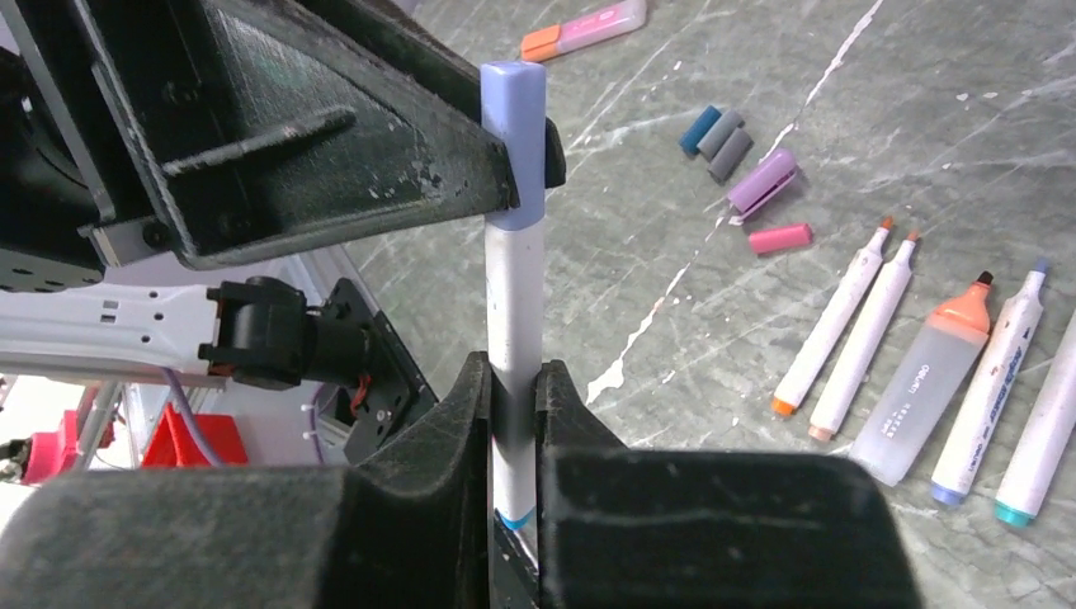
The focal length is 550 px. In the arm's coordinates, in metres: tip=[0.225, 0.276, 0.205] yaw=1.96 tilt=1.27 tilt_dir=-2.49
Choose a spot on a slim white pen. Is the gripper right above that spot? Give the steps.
Slim white pen: at (808, 362)
Going straight down, the gripper lands at: (774, 423)
Error right in the picture ≈ 0.024 m
Error up in the picture ≈ 0.029 m
Picture right, in the arm's axes = (cos(yaw), sin(yaw)) = (cos(1.96), sin(1.96)) = (-0.379, 0.925)
Picture up, in the arm's axes = (-sin(yaw), cos(yaw)) = (-0.925, -0.379)
Move = error right × picture right + error up × picture up = 0.024 × (-0.379, 0.925) + 0.029 × (-0.925, -0.379) = (-0.036, 0.011) m
Target = tip + move = (0.225, 0.276) + (-0.036, 0.011) = (0.189, 0.287) m
Distance to move = √((-0.036)² + 0.011²) = 0.038 m
Lined up (within 0.02 m)? 0.038 ≥ 0.02, so no
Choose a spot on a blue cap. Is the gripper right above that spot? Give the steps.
Blue cap: at (1010, 517)
Going straight down, the gripper lands at: (774, 423)
Error right in the picture ≈ 0.092 m
Error up in the picture ≈ -0.043 m
Picture right, in the arm's axes = (cos(yaw), sin(yaw)) = (cos(1.96), sin(1.96)) = (-0.379, 0.925)
Picture up, in the arm's axes = (-sin(yaw), cos(yaw)) = (-0.925, -0.379)
Move = error right × picture right + error up × picture up = 0.092 × (-0.379, 0.925) + (-0.043) × (-0.925, -0.379) = (0.005, 0.101) m
Target = tip + move = (0.225, 0.276) + (0.005, 0.101) = (0.230, 0.377) m
Distance to move = √(0.005² + 0.101²) = 0.101 m
Lined up (within 0.02 m)? 0.101 ≥ 0.02, so no
